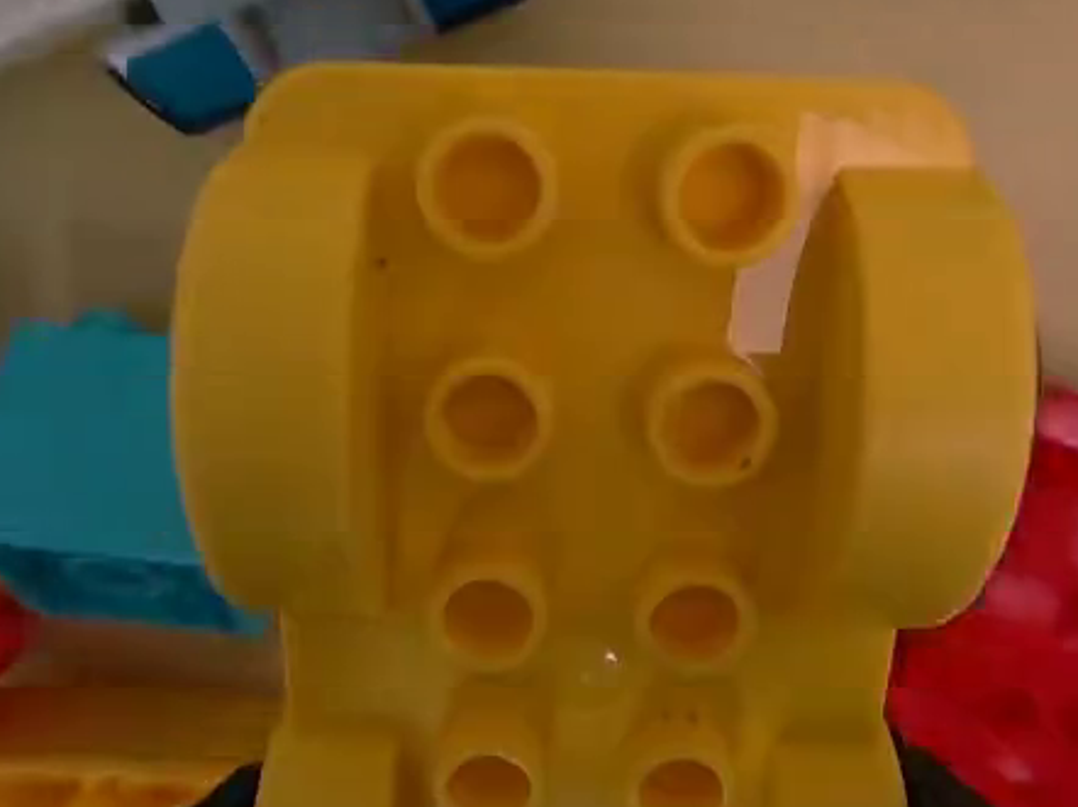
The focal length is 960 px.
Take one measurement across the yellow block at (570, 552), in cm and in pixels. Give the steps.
Physical size ≈ 5.4 cm
Edge pixels: (203, 552), (998, 552)
Size in pixels = 998 − 203 = 795 px
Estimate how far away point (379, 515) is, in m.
0.07
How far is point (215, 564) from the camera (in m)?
0.07
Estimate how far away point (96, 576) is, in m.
0.12
